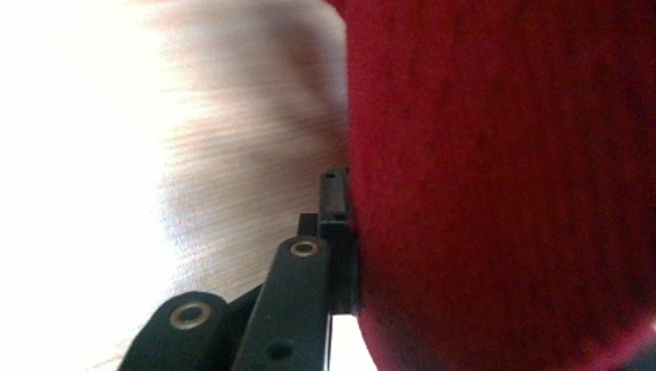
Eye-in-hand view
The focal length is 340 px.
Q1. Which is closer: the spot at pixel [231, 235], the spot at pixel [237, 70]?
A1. the spot at pixel [231, 235]

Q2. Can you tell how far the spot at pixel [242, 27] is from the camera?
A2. Somewhere near 17.2 centimetres.

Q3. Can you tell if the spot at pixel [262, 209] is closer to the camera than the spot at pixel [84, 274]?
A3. No

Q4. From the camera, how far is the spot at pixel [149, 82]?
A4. Close to 14.1 centimetres.

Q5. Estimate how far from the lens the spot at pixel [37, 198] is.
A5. Maybe 10.9 centimetres.

